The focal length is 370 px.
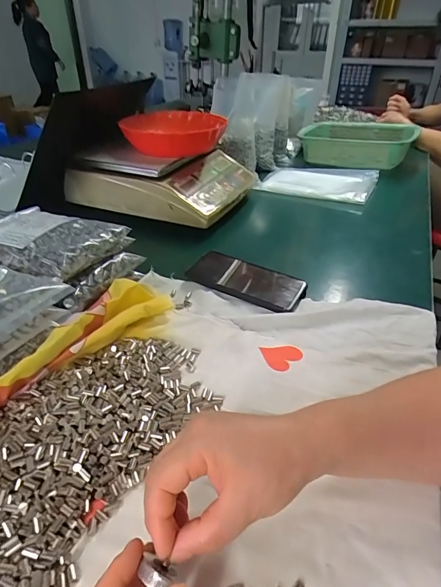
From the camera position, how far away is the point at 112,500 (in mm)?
284

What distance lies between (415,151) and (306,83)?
0.361m

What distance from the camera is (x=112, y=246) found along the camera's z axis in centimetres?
47.1

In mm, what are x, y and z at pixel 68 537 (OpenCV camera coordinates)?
(-108, 173, 260)

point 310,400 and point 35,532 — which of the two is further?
point 310,400

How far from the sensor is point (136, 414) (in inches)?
13.30

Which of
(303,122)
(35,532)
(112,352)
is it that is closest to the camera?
(35,532)

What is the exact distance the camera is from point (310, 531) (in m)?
0.267

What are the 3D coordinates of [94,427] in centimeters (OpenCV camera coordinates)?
(-11.0, 11.6, 32.0)

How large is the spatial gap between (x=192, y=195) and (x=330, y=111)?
1022 millimetres

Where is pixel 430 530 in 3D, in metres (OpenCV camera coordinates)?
(0.152, 0.172, 0.265)

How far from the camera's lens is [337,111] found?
4.495 ft

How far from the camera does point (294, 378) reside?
38.6 centimetres

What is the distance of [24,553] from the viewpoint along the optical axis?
0.797 ft

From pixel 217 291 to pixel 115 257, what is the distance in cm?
14.4

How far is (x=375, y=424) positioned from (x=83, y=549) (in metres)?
0.223

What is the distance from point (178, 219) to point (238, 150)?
1.017ft

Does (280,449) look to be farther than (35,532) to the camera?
No

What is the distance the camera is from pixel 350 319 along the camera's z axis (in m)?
0.456

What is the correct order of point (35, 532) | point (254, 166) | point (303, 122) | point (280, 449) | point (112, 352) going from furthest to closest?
point (303, 122) > point (254, 166) > point (112, 352) > point (35, 532) > point (280, 449)

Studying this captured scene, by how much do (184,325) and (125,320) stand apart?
6.9 centimetres

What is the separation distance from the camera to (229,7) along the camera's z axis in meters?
1.268
